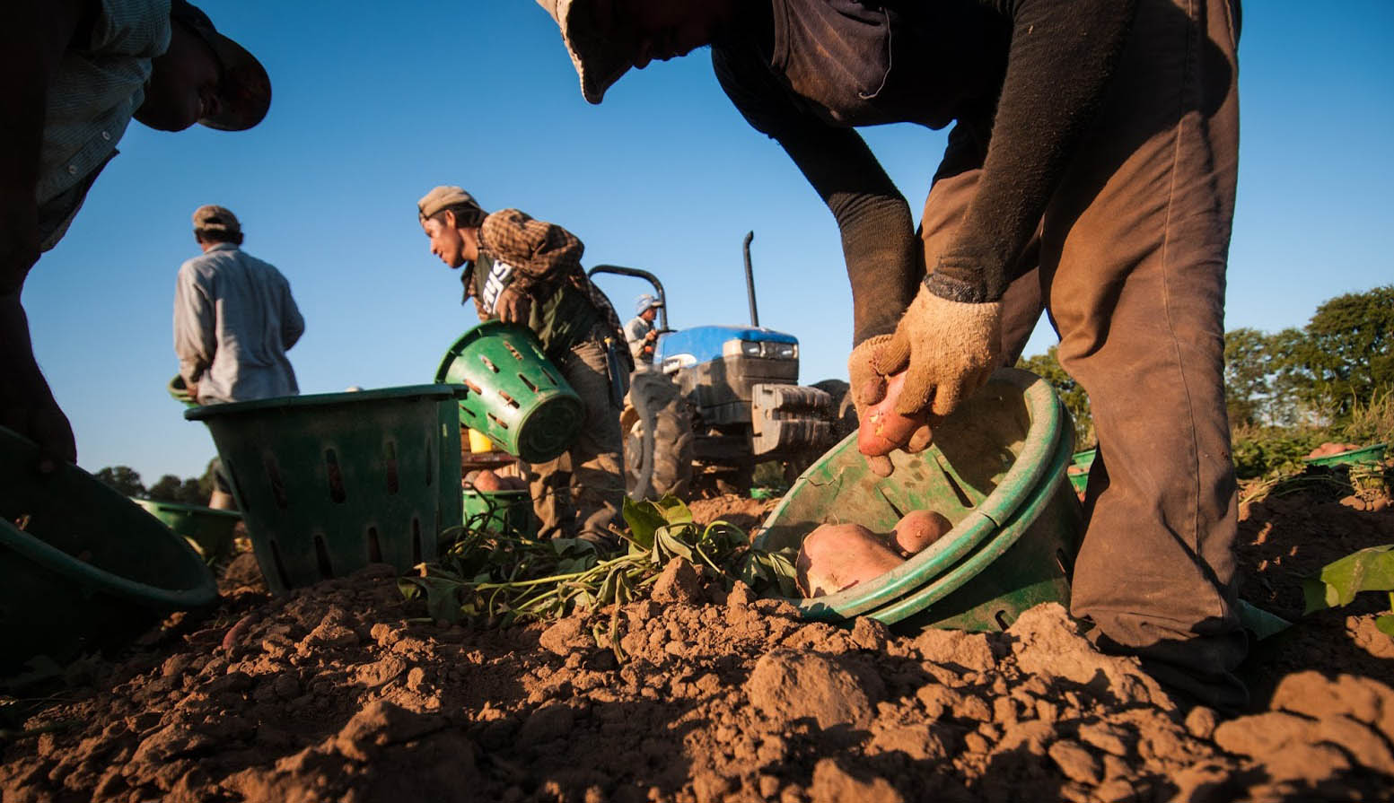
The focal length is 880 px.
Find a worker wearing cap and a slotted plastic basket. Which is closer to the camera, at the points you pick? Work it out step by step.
Worker wearing cap: pixel (565, 334), depth ≈ 293.1 cm
Slotted plastic basket: pixel (340, 477), depth ≈ 162.8 cm
Depths: 162.8 < 293.1
Closer: slotted plastic basket
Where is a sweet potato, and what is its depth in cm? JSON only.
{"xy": [841, 559], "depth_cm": 128.1}
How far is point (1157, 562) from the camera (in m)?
1.07
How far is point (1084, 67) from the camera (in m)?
1.03
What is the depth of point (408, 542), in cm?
169.0
